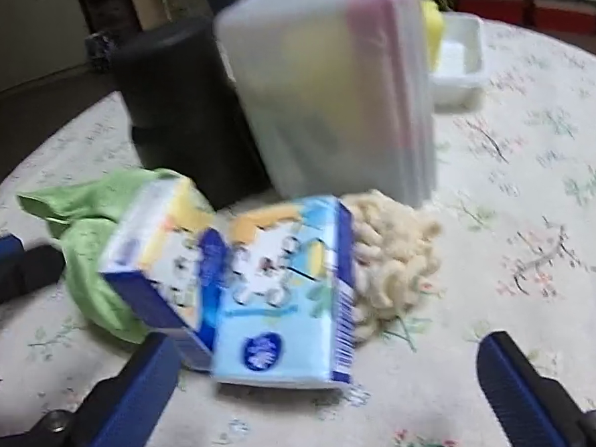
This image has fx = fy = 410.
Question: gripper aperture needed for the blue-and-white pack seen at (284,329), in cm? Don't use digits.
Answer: five centimetres

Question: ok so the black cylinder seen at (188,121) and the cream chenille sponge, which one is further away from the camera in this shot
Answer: the black cylinder

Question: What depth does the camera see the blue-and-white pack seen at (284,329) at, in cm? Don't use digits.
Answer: fifteen centimetres

